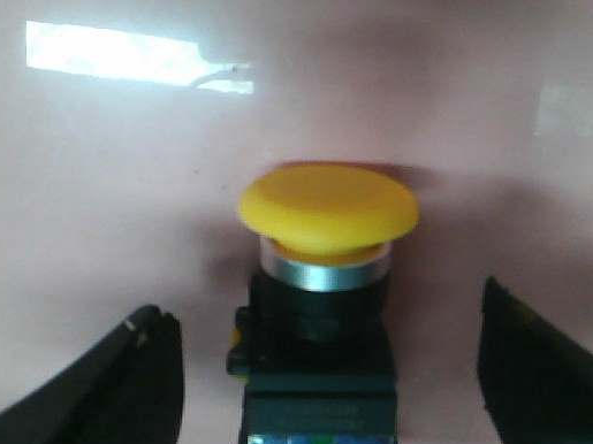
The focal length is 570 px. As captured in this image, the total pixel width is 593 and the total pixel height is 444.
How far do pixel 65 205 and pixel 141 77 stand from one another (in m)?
0.037

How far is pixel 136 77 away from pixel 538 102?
0.098 m

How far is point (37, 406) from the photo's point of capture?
0.264ft

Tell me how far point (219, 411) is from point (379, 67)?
10.1 cm

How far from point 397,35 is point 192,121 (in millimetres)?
54

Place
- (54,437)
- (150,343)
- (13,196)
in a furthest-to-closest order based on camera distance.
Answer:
(13,196), (150,343), (54,437)

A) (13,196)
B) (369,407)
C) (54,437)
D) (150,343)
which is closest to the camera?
(54,437)

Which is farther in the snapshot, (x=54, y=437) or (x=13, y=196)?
(x=13, y=196)

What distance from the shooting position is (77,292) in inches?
5.91

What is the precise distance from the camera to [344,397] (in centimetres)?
12.2

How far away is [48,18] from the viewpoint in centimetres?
13.1

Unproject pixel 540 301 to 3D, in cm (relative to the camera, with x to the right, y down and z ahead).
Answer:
(6.6, 2.1, 15.2)

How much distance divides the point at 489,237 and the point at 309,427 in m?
0.066

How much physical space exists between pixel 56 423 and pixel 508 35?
0.122m

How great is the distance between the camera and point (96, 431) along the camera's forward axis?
8.2 cm

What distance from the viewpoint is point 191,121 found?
0.138 meters

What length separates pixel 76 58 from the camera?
0.439 ft

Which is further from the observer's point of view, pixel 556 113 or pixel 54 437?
pixel 556 113

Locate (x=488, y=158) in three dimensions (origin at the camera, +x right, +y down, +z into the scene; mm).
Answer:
(48, -16, 141)

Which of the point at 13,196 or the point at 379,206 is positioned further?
the point at 13,196

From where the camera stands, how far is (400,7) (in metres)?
0.131

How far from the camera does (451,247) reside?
0.148m

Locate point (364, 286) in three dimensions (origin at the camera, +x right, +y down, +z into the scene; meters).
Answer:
(0.014, 0.013, 0.116)
